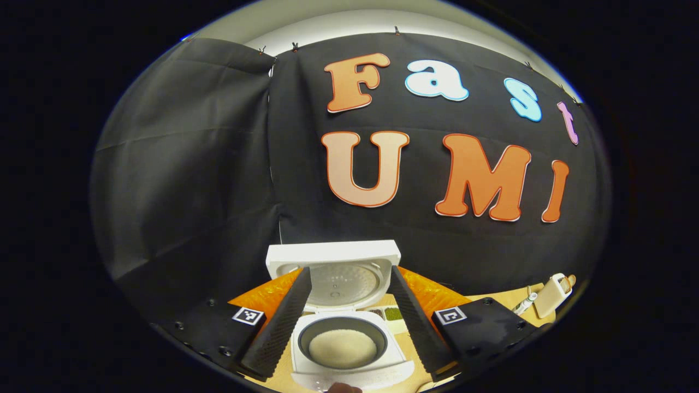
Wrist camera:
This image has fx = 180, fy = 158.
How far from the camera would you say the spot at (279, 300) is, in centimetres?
9 cm
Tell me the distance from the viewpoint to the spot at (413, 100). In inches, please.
20 in
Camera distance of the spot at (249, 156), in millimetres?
669 mm
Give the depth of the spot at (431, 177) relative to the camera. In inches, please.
21 in
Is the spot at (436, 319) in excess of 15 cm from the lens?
no
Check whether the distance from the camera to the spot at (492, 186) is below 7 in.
no
